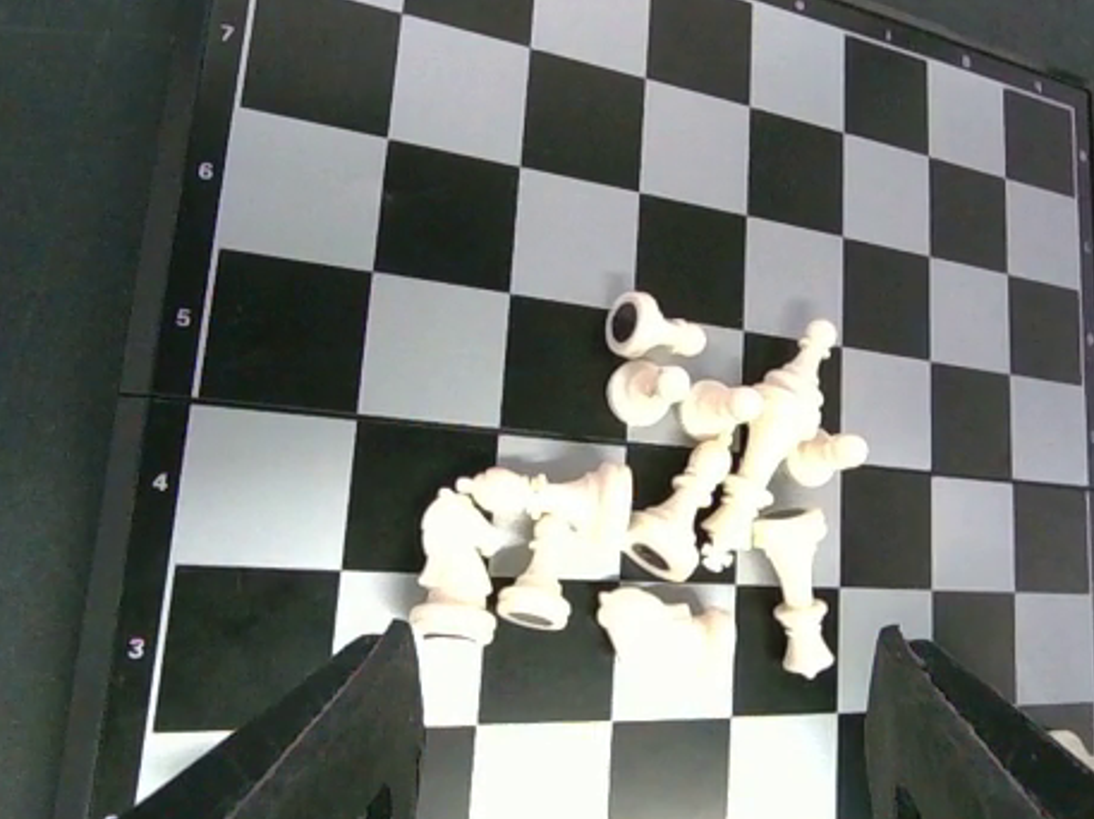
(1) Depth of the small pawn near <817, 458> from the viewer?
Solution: Maybe 24.1 cm.
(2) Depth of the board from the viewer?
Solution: Maybe 22.4 cm.
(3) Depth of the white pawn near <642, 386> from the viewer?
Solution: Maybe 22.0 cm.
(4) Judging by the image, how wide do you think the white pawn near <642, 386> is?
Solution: About 1.5 cm, judging by the image.
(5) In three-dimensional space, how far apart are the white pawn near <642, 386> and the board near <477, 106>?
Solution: I'd say 7.7 cm.
